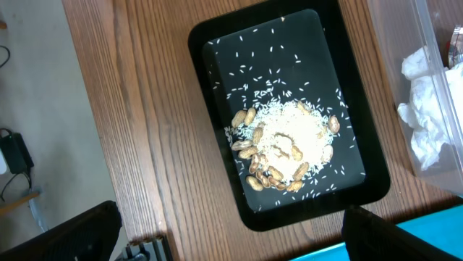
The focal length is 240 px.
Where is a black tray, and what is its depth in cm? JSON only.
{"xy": [265, 214], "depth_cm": 32.6}
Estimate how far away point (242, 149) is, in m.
0.322
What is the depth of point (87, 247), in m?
0.076
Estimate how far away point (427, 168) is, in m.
0.298
